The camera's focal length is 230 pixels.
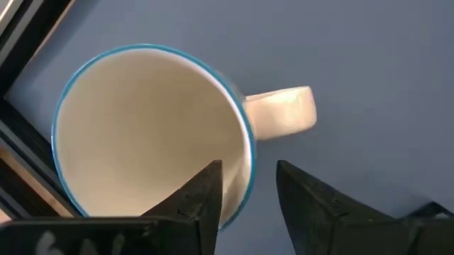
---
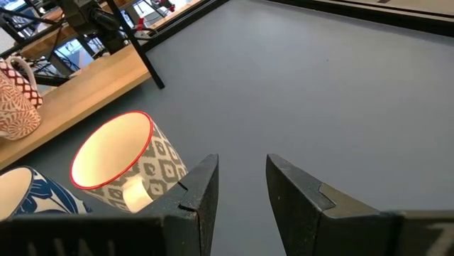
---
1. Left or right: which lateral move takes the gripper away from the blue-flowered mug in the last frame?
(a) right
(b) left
a
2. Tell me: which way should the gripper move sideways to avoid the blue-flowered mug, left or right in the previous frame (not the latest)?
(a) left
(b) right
b
